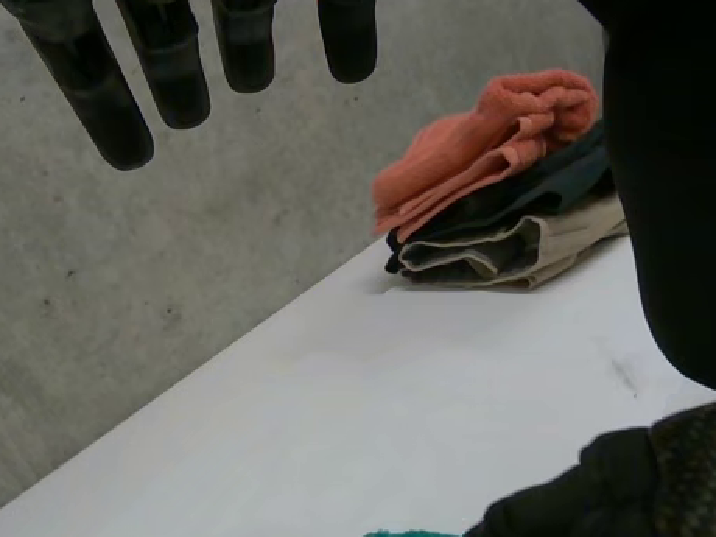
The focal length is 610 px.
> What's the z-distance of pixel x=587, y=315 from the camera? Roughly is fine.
I'd estimate 48 cm.
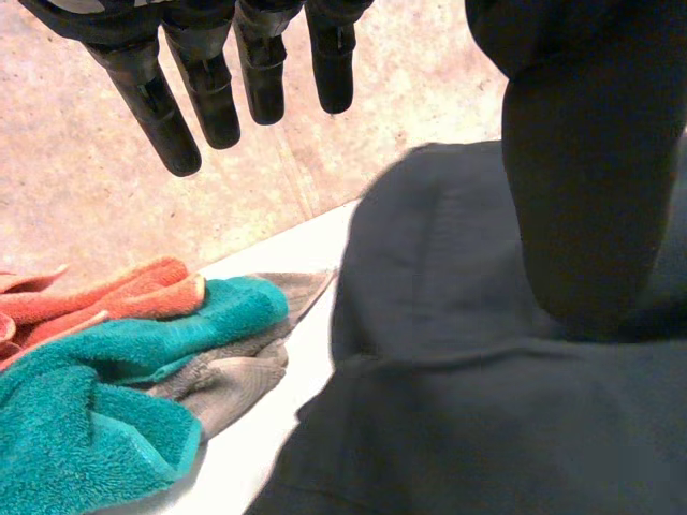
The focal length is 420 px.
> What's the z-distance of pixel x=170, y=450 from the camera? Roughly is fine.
I'd estimate 25 cm.
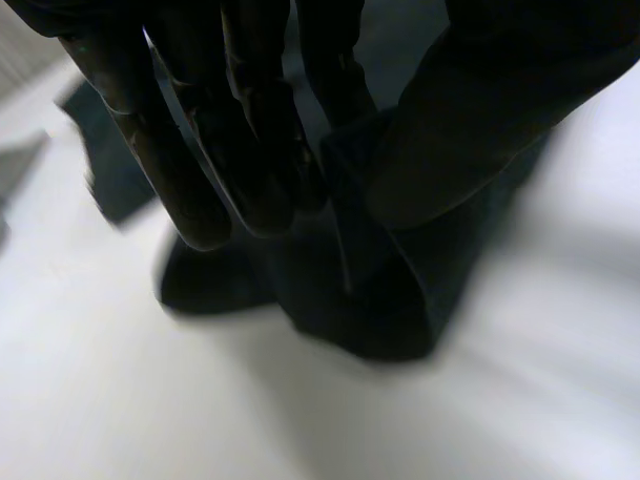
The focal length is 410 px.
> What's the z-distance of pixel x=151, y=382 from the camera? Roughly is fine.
I'd estimate 21 cm.
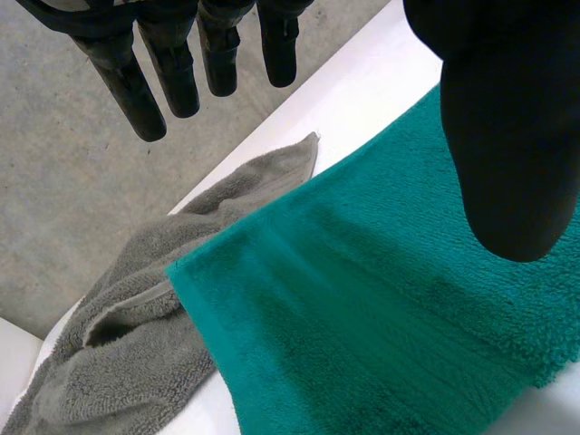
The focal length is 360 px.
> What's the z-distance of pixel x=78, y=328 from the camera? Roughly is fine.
I'd estimate 29 cm.
